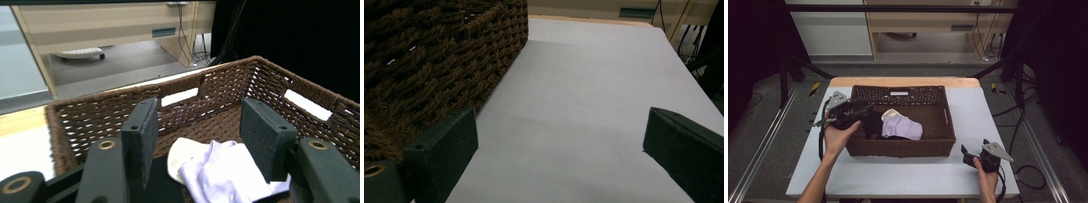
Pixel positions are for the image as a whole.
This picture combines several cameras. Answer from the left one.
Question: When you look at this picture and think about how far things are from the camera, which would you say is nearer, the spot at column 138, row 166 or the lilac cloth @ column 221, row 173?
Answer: The spot at column 138, row 166.

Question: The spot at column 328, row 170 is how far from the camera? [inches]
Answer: Approx. 2.1in.

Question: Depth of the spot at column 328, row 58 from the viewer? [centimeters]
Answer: Approx. 109.7cm.

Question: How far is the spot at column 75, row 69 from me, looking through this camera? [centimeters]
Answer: Approx. 165.6cm.

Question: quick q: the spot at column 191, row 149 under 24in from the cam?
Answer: Yes.

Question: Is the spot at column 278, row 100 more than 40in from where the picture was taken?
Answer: No.

